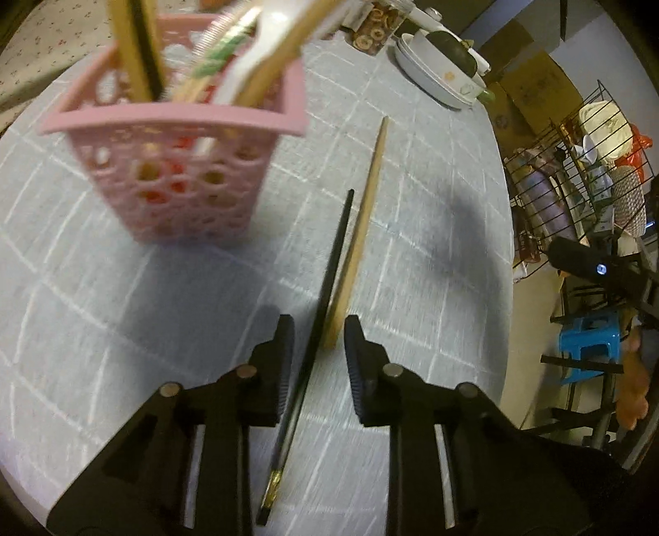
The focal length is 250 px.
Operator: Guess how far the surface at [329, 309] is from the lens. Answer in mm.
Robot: 155 mm
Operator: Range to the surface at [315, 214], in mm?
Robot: 170 mm
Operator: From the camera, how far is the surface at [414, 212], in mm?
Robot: 210 mm
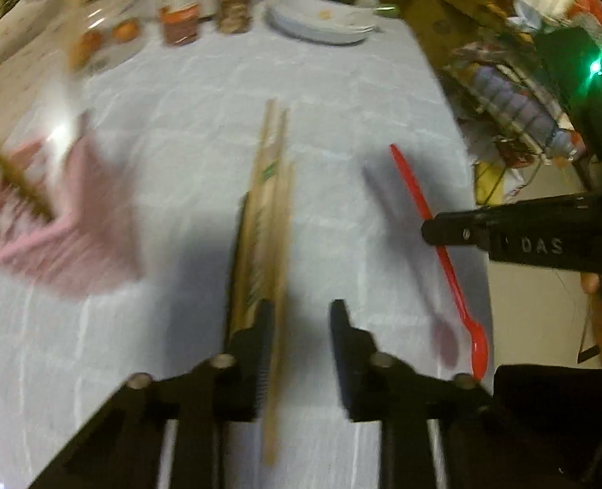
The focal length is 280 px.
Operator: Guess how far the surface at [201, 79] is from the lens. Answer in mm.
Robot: 262 mm
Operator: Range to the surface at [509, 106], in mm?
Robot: 348 mm
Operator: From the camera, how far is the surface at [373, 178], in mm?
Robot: 247 mm
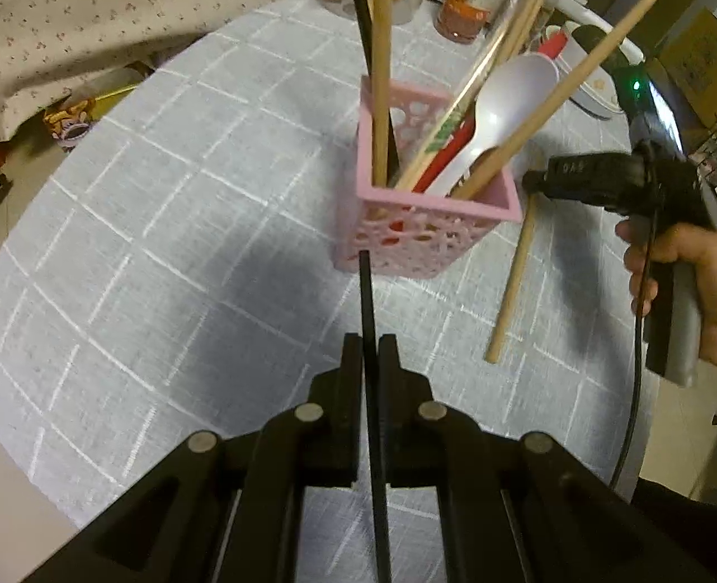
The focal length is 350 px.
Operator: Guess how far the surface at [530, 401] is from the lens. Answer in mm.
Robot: 227 mm
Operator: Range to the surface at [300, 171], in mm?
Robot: 236 mm
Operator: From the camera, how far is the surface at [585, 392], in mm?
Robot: 239 mm
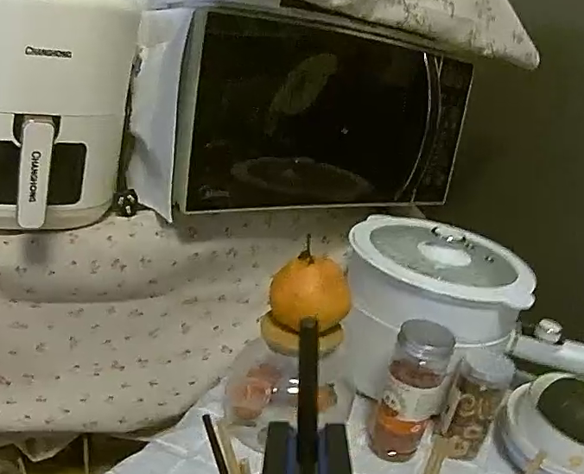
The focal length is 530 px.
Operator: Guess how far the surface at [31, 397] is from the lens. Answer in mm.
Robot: 595 mm
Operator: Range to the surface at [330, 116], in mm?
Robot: 676 mm
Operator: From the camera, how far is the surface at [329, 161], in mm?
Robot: 705 mm
